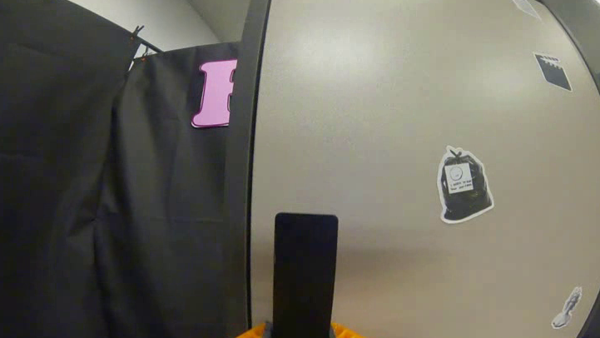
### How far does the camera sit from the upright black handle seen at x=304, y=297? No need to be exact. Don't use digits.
Eleven centimetres

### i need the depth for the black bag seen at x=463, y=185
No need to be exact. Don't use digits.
Fourteen centimetres

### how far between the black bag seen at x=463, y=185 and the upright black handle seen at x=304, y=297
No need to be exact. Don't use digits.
Twelve centimetres

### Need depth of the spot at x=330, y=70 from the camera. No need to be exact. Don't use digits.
Sixteen centimetres

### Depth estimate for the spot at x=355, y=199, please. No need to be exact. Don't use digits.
Fifteen centimetres

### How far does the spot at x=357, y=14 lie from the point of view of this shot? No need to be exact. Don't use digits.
Seventeen centimetres

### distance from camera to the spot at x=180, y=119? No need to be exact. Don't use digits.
Ninety-two centimetres

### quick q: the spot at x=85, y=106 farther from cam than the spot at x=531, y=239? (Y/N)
Y

